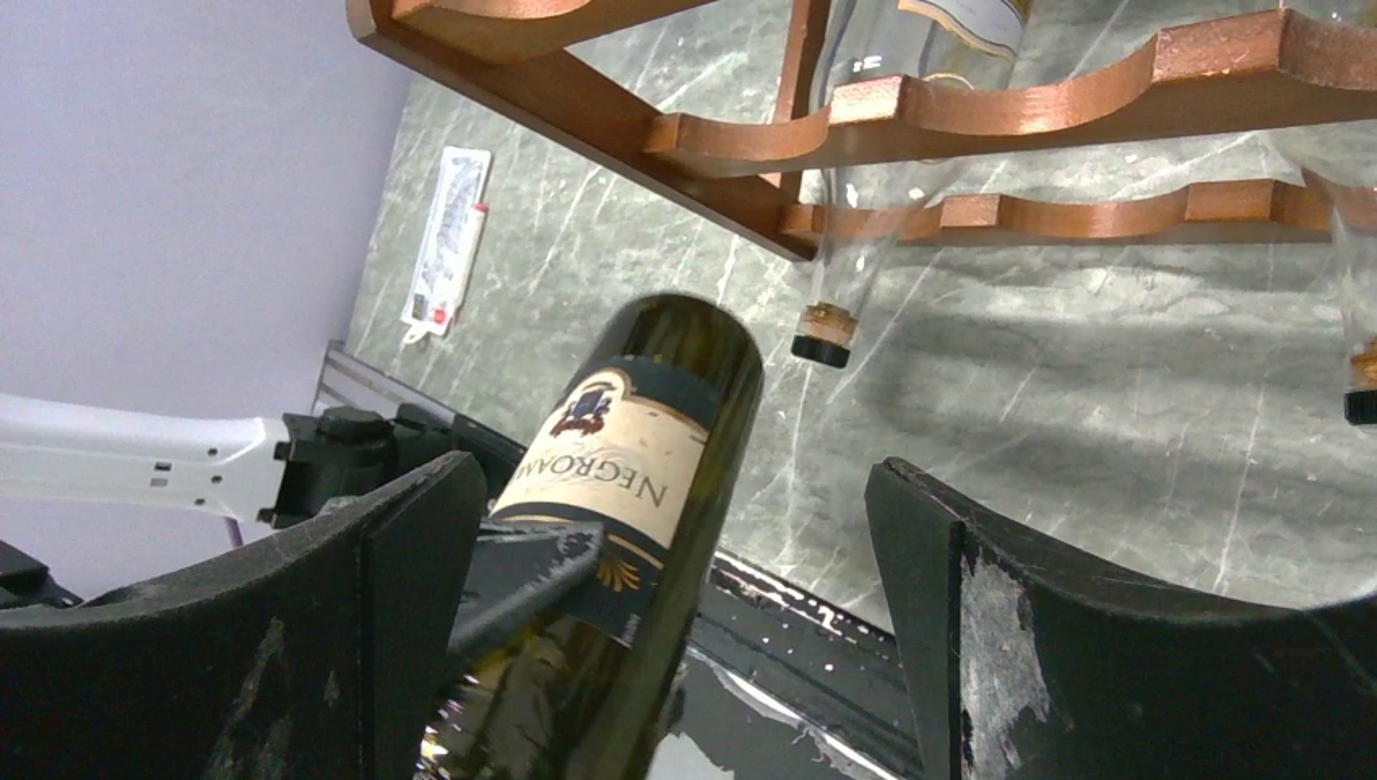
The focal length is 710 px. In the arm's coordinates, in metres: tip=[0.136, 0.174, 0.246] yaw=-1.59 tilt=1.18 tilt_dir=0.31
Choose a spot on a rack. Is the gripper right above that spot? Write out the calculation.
Rack: pixel (1254, 72)
Where the gripper would land: (1001, 502)
Gap right in the image ~ 0.108 m
Gap up in the image ~ 0.097 m
Image right, in the arm's axes = (cos(yaw), sin(yaw)) = (cos(-1.59), sin(-1.59)) = (-0.019, -1.000)
Image up, in the arm's axes = (-sin(yaw), cos(yaw)) = (1.000, -0.019)
Move = gap right * image right + gap up * image up = 0.108 * (-0.019, -1.000) + 0.097 * (1.000, -0.019) = (0.095, -0.110) m
New position = tip + move = (0.136, 0.174) + (0.095, -0.110) = (0.231, 0.064) m
Length of the move = sqrt(0.095**2 + (-0.110)**2) = 0.145 m
Lined up (within 0.02 m)? 0.145 >= 0.02, so no
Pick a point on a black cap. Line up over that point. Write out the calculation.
Black cap: pixel (811, 348)
Where the gripper would land: (1001, 502)
Gap right in the image ~ -0.066 m
Gap up in the image ~ 0.073 m
Image right, in the arm's axes = (cos(yaw), sin(yaw)) = (cos(-1.59), sin(-1.59)) = (-0.019, -1.000)
Image up, in the arm's axes = (-sin(yaw), cos(yaw)) = (1.000, -0.019)
Move = gap right * image right + gap up * image up = -0.066 * (-0.019, -1.000) + 0.073 * (1.000, -0.019) = (0.074, 0.065) m
New position = tip + move = (0.136, 0.174) + (0.074, 0.065) = (0.210, 0.239) m
Length of the move = sqrt(0.074**2 + 0.065**2) = 0.098 m
Lined up before moving (within 0.02 m)? 0.098 >= 0.02, so no
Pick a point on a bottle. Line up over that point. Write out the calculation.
Bottle: pixel (557, 714)
Where the gripper would land: (1001, 502)
Gap right in the image ~ -0.044 m
Gap up in the image ~ -0.056 m
Image right, in the arm's axes = (cos(yaw), sin(yaw)) = (cos(-1.59), sin(-1.59)) = (-0.019, -1.000)
Image up, in the arm's axes = (-sin(yaw), cos(yaw)) = (1.000, -0.019)
Move = gap right * image right + gap up * image up = -0.044 * (-0.019, -1.000) + (-0.056) * (1.000, -0.019) = (-0.055, 0.045) m
New position = tip + move = (0.136, 0.174) + (-0.055, 0.045) = (0.081, 0.219) m
Length of the move = sqrt((-0.055)**2 + 0.045**2) = 0.071 m
Lined up before moving (within 0.02 m)? 0.071 >= 0.02, so no
